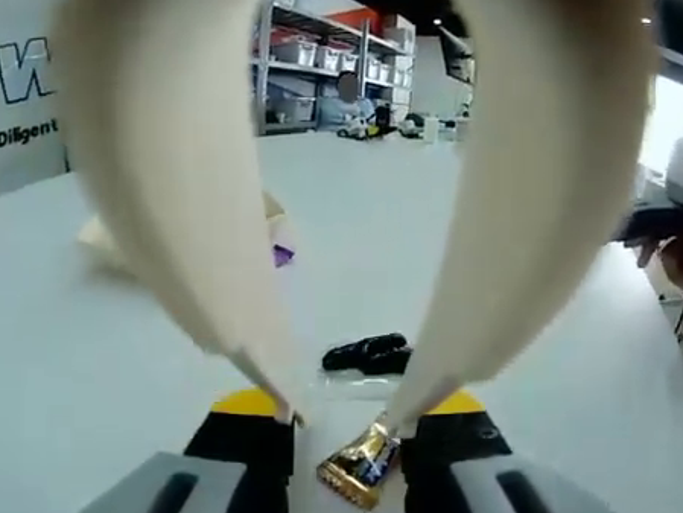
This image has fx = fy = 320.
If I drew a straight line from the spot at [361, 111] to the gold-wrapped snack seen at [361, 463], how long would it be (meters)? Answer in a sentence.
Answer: The straight-line distance between the spot at [361, 111] and the gold-wrapped snack seen at [361, 463] is 2.583 meters.
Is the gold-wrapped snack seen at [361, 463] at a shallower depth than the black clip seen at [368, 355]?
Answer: yep
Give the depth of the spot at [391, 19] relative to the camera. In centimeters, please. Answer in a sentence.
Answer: The spot at [391, 19] sits 395.4 centimeters from the camera.
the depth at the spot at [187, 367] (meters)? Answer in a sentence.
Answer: The spot at [187, 367] sits 0.153 meters from the camera.
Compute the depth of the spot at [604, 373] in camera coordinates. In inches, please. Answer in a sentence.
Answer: From the lens, the spot at [604, 373] is about 5.8 inches away.
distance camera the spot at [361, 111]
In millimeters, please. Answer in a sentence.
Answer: The camera is separated from the spot at [361, 111] by 2374 millimeters.
